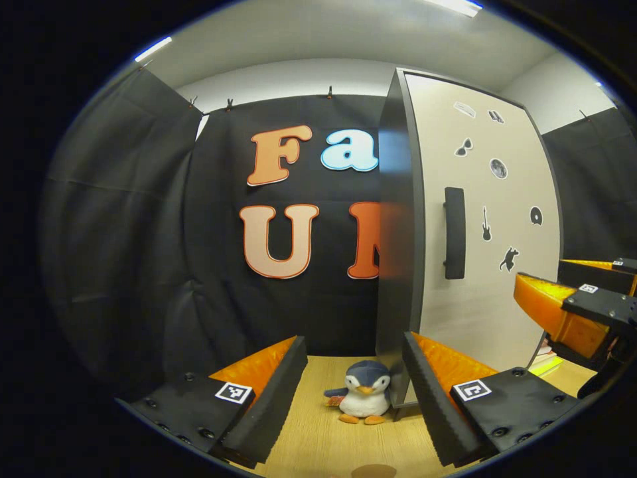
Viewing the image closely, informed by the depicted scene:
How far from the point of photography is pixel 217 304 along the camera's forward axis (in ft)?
2.654

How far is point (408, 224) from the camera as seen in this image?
328mm

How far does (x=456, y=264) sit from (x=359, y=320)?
1.890 feet

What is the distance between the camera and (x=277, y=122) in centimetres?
85.7

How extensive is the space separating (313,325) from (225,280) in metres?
0.418

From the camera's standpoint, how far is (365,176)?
77.3 cm

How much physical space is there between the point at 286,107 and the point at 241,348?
1.317 metres

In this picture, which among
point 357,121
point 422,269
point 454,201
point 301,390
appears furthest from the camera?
point 357,121

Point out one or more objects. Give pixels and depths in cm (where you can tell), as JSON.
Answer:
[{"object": "round brown coaster", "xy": [373, 471]}, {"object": "small penguin plush", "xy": [362, 399], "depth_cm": 34.9}, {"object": "table", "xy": [327, 438]}]

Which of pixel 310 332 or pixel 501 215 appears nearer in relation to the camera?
pixel 501 215

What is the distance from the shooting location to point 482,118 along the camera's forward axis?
0.881 ft

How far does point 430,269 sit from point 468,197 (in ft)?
0.490

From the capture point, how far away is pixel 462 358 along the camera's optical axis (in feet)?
0.269

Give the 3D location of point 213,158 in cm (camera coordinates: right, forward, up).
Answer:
(-51.7, 86.1, 42.9)

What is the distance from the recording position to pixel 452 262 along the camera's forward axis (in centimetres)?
24.3

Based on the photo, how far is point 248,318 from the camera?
2.641 ft

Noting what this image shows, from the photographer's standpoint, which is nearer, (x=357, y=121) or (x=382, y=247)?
(x=382, y=247)

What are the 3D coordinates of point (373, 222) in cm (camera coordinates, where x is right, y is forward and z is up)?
(19.2, 72.7, 6.6)
